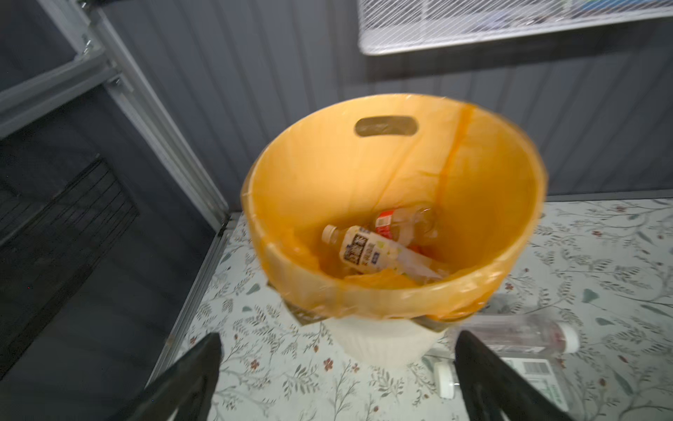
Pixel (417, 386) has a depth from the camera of 13.9 inches.
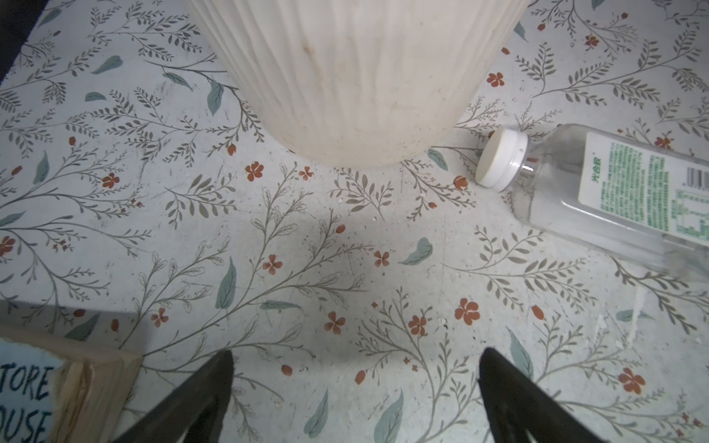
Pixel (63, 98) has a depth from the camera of 9.8 inches.
